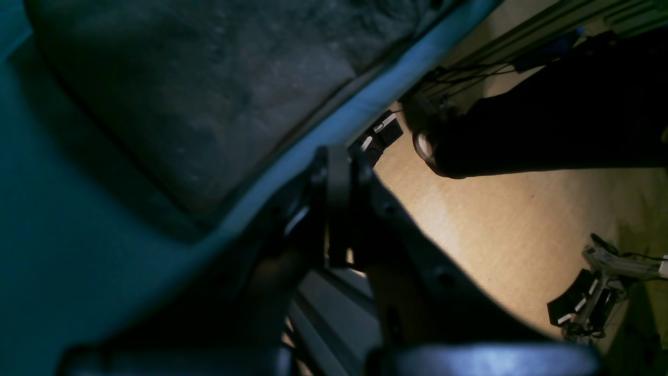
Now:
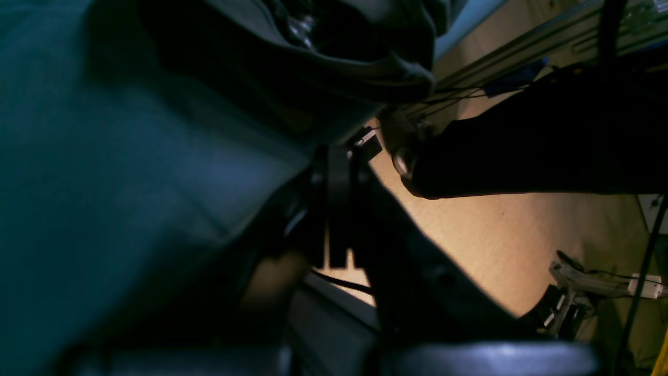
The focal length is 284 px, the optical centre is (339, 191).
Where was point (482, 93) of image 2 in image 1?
[511, 68]
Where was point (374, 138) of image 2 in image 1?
[395, 121]
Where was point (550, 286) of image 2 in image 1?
[582, 270]
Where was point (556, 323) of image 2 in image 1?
[587, 308]
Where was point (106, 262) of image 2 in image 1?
[137, 254]
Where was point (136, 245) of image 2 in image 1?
[164, 237]
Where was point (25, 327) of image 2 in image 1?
[67, 317]
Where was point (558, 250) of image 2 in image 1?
[592, 234]
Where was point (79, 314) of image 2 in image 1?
[115, 303]
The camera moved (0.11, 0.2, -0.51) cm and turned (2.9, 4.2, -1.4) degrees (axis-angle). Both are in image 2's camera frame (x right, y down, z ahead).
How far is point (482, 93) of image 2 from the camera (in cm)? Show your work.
In image 1: (511, 68)
Lens distortion: small
Without the rotation = (511, 68) rotated by (-2.9, -4.2, 1.4) degrees = (483, 93)
Disparity in x = 483 - 482 = 1 px, too small to triangulate
Depth by eye: about 83.8 cm
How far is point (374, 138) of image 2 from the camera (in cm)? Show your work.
In image 1: (395, 121)
Lens distortion: small
Without the rotation = (395, 121) rotated by (-2.9, -4.2, 1.4) degrees = (375, 138)
Disparity in x = 375 - 374 = 1 px, too small to triangulate
Depth by eye: about 114.5 cm
